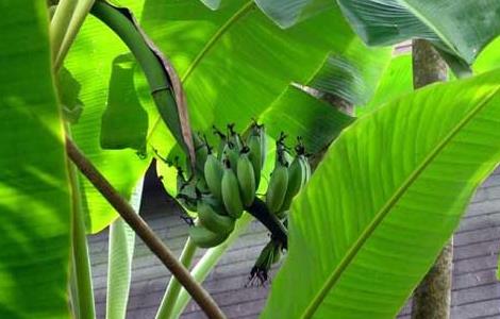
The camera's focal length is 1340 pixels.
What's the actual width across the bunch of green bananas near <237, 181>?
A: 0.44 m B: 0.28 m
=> B: 0.28 m
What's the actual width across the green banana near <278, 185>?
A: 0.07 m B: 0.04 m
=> B: 0.04 m
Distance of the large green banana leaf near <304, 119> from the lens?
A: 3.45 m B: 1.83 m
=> A: 3.45 m
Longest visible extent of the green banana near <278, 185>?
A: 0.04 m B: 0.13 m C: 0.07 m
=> B: 0.13 m
